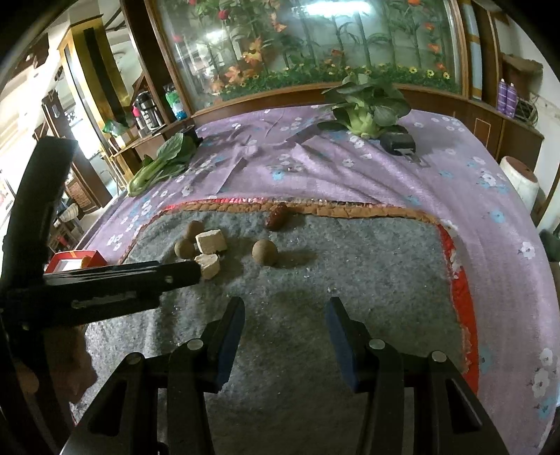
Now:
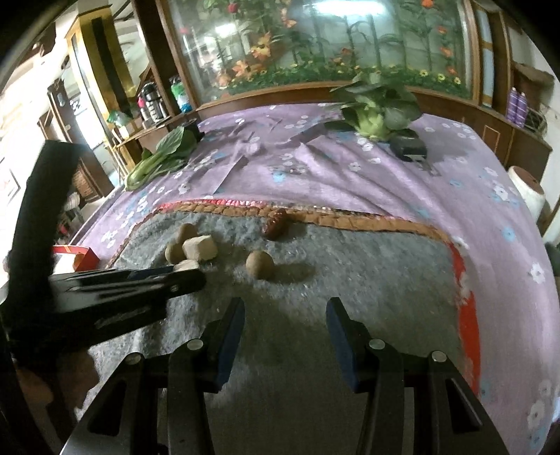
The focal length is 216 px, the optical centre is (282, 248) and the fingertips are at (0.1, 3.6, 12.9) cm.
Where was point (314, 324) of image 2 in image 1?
[318, 303]
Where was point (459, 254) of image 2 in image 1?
[448, 234]
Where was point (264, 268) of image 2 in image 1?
[269, 255]
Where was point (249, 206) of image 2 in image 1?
[252, 203]
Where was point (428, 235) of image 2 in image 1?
[418, 218]
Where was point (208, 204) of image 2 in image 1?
[213, 203]
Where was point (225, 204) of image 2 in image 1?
[229, 202]
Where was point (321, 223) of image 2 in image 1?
[319, 213]
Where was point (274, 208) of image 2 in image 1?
[275, 203]
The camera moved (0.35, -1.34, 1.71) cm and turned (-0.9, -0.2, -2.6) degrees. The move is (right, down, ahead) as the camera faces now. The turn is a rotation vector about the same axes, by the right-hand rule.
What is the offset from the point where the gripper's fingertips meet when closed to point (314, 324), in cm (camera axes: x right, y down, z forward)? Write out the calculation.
In image 1: (318, 303)
Lens distortion: too large to triangulate
Depth by eye ≈ 14.3 cm
Right of the camera ≈ 2.2 cm
Down from the camera ≈ 5.3 cm
Offset = (right, down, depth) - fingertips = (2.2, 5.3, 14.3) - (0.1, 3.6, 12.9) = (2.1, 1.7, 1.4) cm
Between the fingers? no
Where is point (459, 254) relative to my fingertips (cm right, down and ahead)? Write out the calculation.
In image 1: (448, 234)
Lens distortion: too large to triangulate
Depth by eye ≈ 13.8 cm
Right of the camera ≈ 15.0 cm
Down from the camera ≈ 0.5 cm
Offset = (right, down, depth) - fingertips = (15.0, 0.5, 13.8) - (0.1, 3.6, 12.9) = (14.9, -3.1, 0.9) cm
Between the fingers? no
